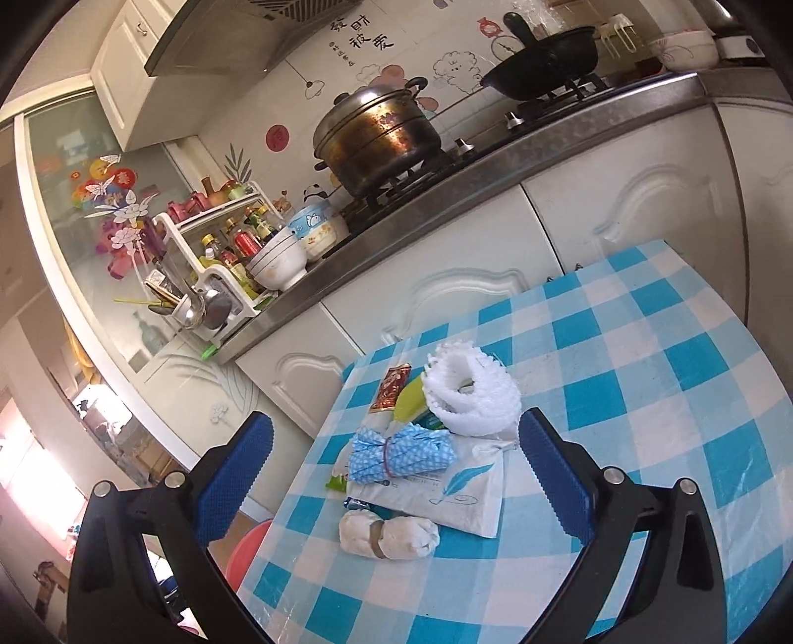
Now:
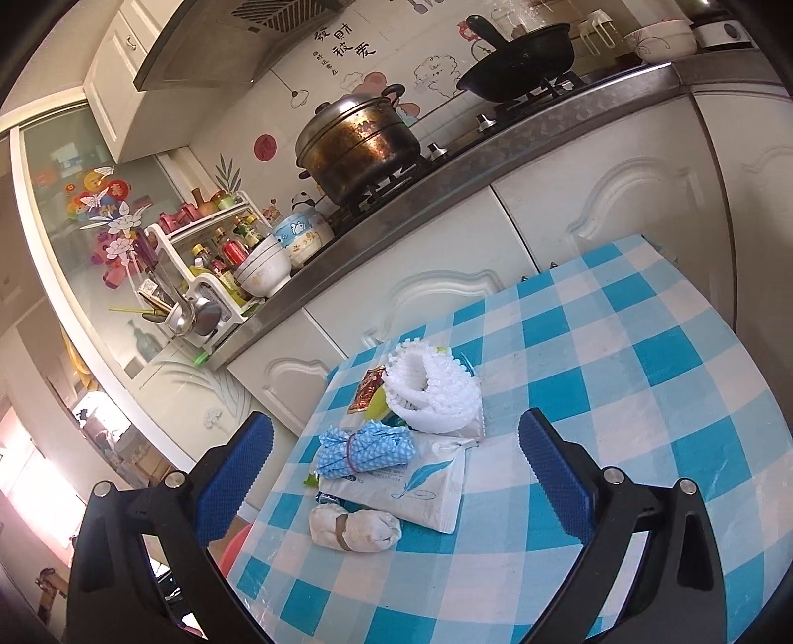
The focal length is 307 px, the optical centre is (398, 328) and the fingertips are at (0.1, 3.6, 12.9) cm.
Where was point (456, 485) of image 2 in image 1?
[496, 489]
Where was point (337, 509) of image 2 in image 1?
[370, 516]
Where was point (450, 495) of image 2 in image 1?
[491, 499]
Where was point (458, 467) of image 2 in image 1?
[498, 471]
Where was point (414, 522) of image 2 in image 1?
[454, 527]
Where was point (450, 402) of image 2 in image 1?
[495, 404]
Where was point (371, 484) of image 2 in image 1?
[406, 489]
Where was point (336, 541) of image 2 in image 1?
[370, 549]
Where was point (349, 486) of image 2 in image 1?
[382, 491]
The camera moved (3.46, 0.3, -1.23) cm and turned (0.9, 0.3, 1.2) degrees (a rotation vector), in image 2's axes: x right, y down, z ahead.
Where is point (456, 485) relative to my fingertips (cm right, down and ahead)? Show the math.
Same point in image 1: (496, 489)
Lens distortion: too large to triangulate
Estimated depth ≈ 23.0 cm
Right of the camera ≈ 4.8 cm
Down from the camera ≈ 13.3 cm
From the fingertips = (right, down, depth) − fingertips = (4.8, 13.3, 23.0) − (0.1, 3.6, 12.9) = (4.7, 9.7, 10.1) cm
Between the fingers? no
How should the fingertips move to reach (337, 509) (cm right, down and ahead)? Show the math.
Same point in image 1: (370, 516)
Lens distortion: too large to triangulate
Estimated depth ≈ 24.9 cm
Right of the camera ≈ -5.8 cm
Down from the camera ≈ 17.3 cm
From the fingertips = (right, down, depth) − fingertips = (-5.8, 17.3, 24.9) − (0.1, 3.6, 12.9) = (-5.9, 13.7, 12.0) cm
Between the fingers? no
